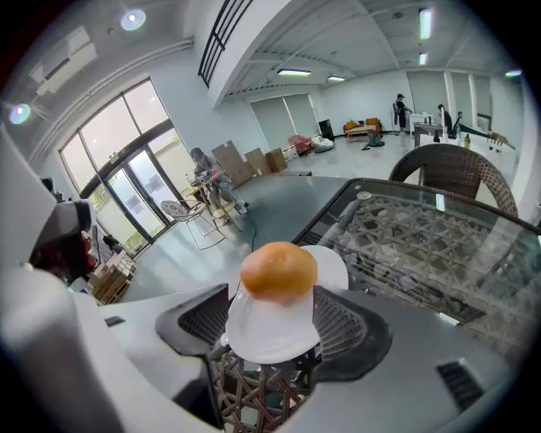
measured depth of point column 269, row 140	4.06m.
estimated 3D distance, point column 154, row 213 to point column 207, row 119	2.91m.
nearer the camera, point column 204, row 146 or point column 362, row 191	Point column 362, row 191.
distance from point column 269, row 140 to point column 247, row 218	3.39m.
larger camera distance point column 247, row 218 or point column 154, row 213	Point column 154, row 213.
